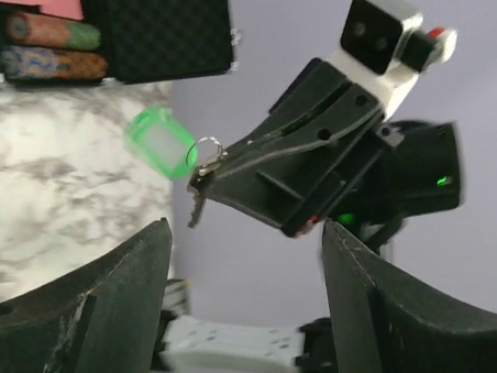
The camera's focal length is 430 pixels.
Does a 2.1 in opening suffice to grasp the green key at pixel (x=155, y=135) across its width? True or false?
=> True
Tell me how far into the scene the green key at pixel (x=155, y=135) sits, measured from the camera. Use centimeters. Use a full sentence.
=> The distance between the lens and the green key at pixel (x=155, y=135) is 19.6 cm.
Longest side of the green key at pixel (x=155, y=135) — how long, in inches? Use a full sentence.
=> At its longest, the green key at pixel (x=155, y=135) measures roughly 1.4 in.
